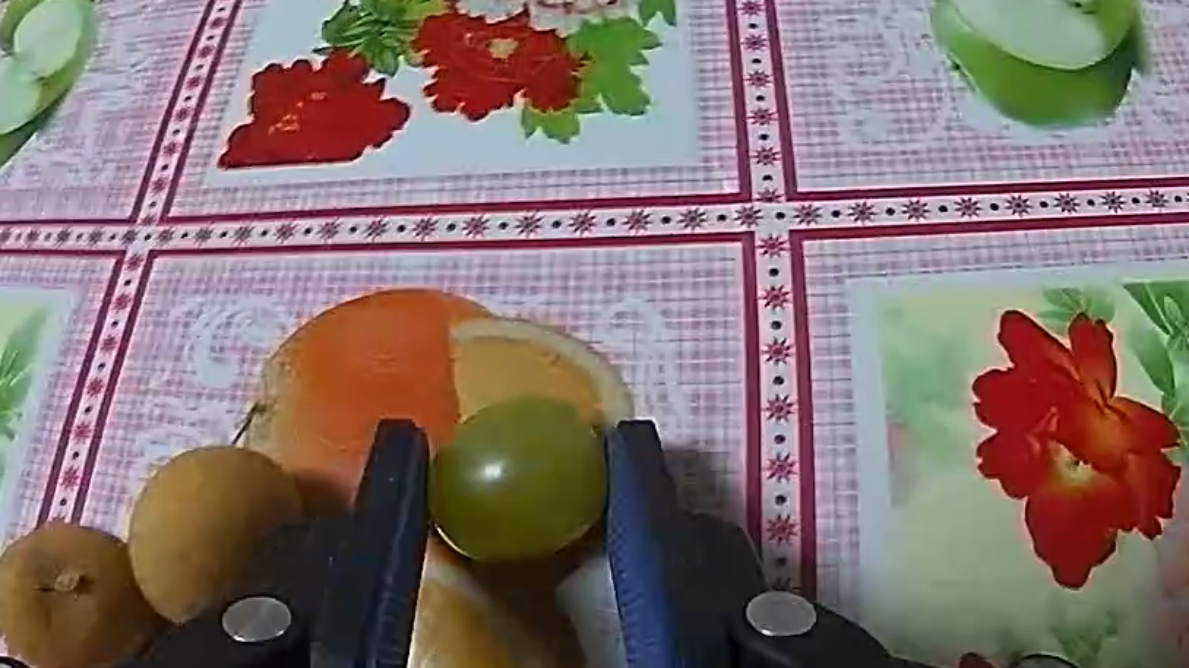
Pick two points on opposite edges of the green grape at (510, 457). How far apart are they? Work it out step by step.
Physical span ≈ 2.2 cm
Edge pixels: (499, 402), (530, 557)
Span in the image = √((530 − 499)² + (557 − 402)²) = 158 px
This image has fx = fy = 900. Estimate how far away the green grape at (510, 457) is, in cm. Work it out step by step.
Depth = focal length × physical span ÷ span in the image = 900 × 2.2 ÷ 158 = 12.5 cm
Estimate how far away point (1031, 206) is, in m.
0.135
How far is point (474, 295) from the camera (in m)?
0.151
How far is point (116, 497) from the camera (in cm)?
14.3
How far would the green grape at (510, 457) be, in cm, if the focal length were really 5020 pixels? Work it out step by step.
Depth = focal length × physical span ÷ span in the image = 5020 × 2.2 ÷ 158 = 69.9 cm
